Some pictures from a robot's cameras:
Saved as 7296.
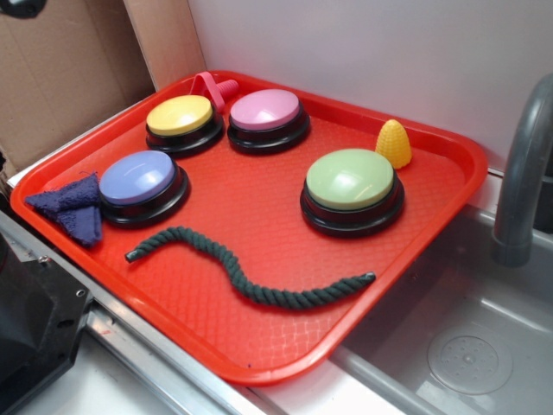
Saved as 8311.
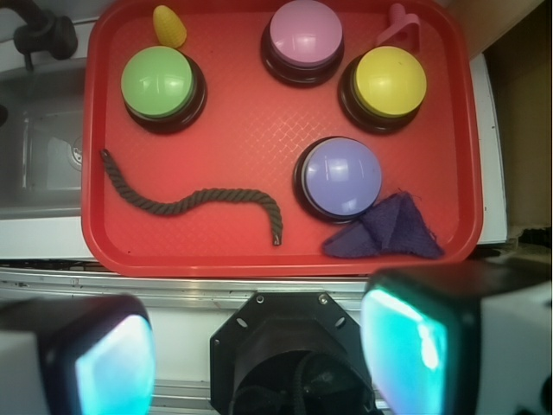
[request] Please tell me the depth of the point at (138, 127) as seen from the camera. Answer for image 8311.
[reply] 30.4 cm
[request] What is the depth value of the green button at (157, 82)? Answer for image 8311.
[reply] 27.3 cm
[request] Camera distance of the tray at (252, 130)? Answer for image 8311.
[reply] 30.5 cm
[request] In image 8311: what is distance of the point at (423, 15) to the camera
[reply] 31.0 cm
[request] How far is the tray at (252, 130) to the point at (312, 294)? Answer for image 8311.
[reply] 18.2 cm
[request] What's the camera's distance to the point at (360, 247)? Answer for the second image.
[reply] 28.4 cm
